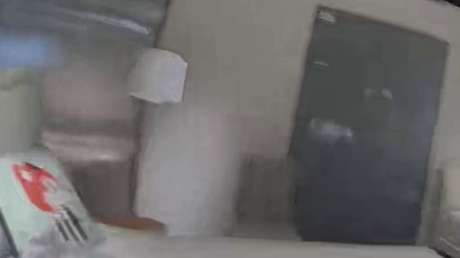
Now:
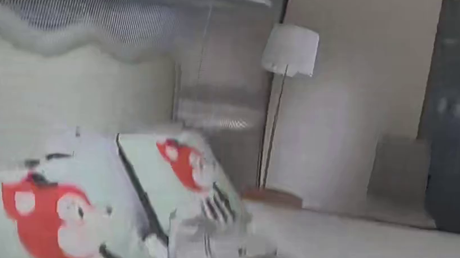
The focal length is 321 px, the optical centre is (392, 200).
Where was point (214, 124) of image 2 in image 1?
[83, 154]
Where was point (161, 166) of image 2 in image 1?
[15, 187]
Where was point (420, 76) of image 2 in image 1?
[289, 97]
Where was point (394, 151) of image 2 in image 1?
[259, 172]
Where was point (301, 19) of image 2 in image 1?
[172, 45]
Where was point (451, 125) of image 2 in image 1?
[323, 145]
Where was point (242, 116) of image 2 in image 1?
[112, 146]
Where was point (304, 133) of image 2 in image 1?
[176, 162]
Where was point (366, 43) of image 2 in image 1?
[235, 66]
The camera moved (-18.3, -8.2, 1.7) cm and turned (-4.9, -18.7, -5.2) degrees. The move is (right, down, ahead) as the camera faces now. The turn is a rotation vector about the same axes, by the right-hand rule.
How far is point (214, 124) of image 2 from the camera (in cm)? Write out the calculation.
Match in image 1: (83, 154)
Lens distortion: too large to triangulate
Depth by eye ≈ 176.8 cm
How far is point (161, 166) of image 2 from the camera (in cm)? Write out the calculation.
Match in image 1: (15, 187)
Lens distortion: too large to triangulate
Depth by eye ≈ 76.0 cm
